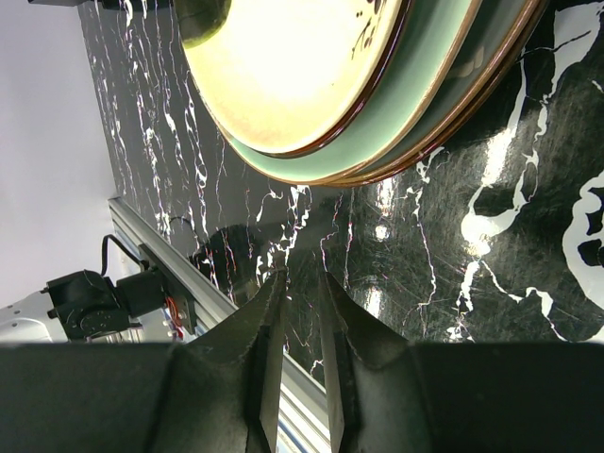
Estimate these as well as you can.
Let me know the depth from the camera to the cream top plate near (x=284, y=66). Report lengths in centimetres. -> Roughly 16.3 centimetres
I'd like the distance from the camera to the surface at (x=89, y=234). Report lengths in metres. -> Roughly 0.771 metres
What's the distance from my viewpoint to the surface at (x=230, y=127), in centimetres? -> Roughly 18.5 centimetres
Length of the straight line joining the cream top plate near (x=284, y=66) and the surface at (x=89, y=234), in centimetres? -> Roughly 75.8 centimetres
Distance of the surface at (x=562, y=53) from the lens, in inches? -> Roughly 4.8 inches
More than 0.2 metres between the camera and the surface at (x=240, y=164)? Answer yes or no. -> Yes
